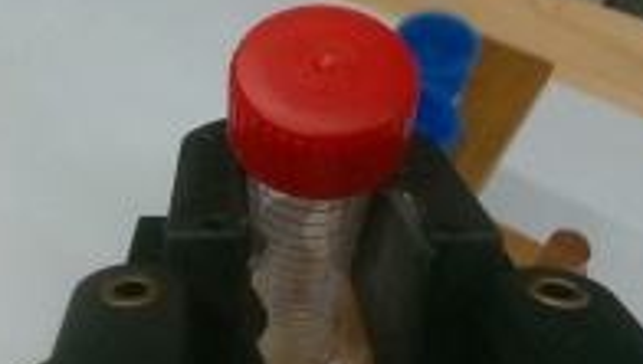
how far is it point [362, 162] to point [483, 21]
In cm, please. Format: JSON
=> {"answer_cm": 32.4}
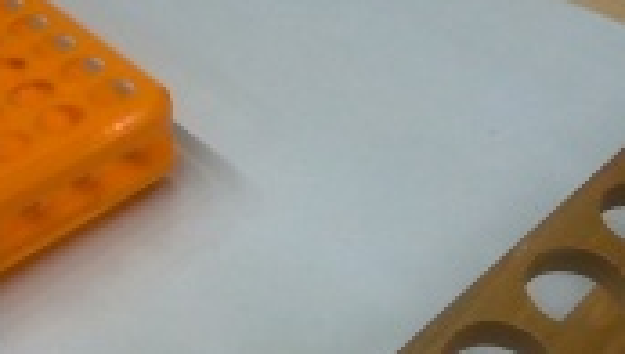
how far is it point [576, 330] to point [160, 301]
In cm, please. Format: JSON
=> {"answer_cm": 16.2}
